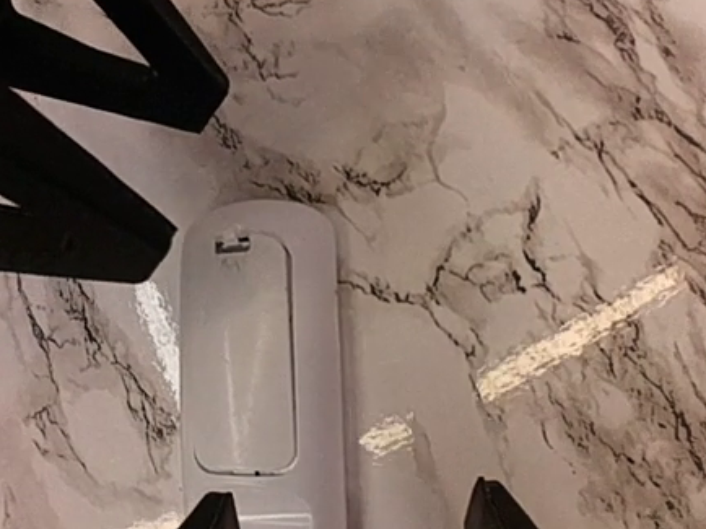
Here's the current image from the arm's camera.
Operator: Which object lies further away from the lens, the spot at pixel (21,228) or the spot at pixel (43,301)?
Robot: Farther: the spot at pixel (43,301)
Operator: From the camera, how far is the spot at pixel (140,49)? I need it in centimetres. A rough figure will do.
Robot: I'd estimate 10 centimeters.
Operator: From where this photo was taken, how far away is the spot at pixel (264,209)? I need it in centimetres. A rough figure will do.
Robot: It's roughly 15 centimeters from the lens.
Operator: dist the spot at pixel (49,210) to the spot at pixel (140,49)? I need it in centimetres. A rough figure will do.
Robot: I get 4 centimeters.
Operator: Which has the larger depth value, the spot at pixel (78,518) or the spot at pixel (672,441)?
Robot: The spot at pixel (78,518) is more distant.
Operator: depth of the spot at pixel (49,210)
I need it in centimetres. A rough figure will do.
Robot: It's about 8 centimeters away.
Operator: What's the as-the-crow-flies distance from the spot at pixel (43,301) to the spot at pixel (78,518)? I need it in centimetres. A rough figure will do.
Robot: Straight line: 8 centimeters.
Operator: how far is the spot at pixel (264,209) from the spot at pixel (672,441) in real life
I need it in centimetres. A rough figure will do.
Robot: Roughly 13 centimeters.
